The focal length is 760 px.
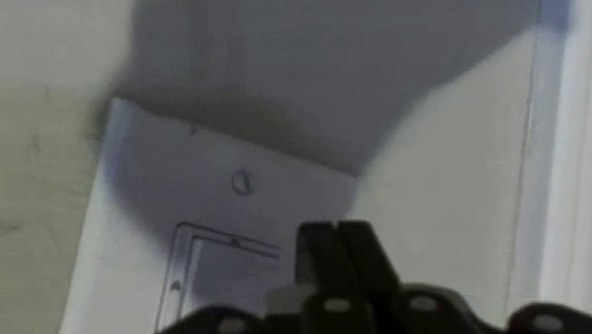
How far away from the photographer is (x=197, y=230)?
0.209m

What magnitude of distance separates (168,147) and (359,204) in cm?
6.9

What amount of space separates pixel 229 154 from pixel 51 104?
53 millimetres

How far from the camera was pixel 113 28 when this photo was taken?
0.203 m

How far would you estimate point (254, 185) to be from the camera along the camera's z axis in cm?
22.2

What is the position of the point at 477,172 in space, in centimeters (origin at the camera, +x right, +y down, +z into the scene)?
(6.3, 0.2, 27.7)

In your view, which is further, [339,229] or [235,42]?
[235,42]

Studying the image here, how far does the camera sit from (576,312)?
128 millimetres

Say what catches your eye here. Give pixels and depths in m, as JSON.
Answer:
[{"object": "light switch", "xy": [200, 211], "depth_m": 0.210}]

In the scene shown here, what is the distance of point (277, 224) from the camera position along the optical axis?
0.225m

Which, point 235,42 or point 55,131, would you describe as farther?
point 235,42

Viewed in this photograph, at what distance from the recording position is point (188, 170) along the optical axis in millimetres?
210

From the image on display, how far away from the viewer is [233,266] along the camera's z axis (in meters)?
0.215

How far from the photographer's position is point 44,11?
0.193m

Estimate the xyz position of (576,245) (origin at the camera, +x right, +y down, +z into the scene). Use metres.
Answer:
(0.107, 0.031, 0.306)

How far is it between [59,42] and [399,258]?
0.422 feet

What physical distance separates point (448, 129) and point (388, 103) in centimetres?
2.8

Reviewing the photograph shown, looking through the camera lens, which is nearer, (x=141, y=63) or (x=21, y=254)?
(x=21, y=254)
